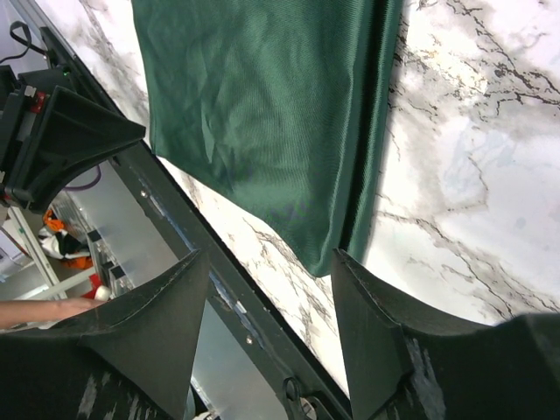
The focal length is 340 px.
the spot at [332, 203] camera depth: 198 millimeters.
the spot at [66, 143] camera depth: 297 millimeters.
the spot at [181, 99] camera depth: 295 millimeters.
the spot at [188, 67] camera depth: 267 millimeters.
the spot at [182, 74] camera depth: 277 millimeters.
